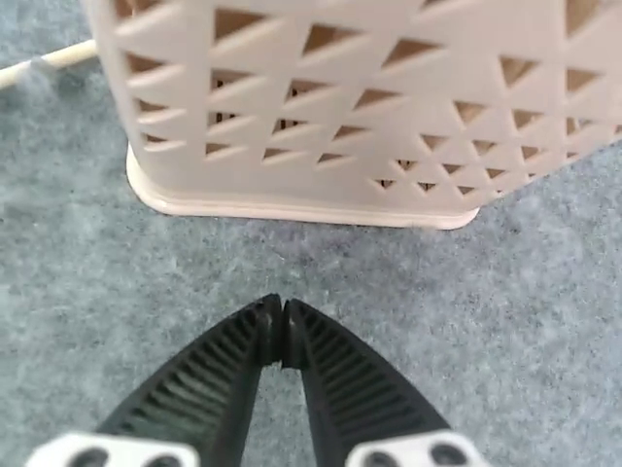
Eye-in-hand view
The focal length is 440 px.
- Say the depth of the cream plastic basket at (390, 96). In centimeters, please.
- 9.6 centimeters
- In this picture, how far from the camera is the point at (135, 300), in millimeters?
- 146 millimeters
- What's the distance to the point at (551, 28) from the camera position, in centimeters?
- 7.7 centimeters
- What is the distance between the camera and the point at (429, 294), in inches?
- 6.7 inches
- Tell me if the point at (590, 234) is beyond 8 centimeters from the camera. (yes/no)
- yes
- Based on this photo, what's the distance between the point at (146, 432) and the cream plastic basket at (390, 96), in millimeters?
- 82 millimeters
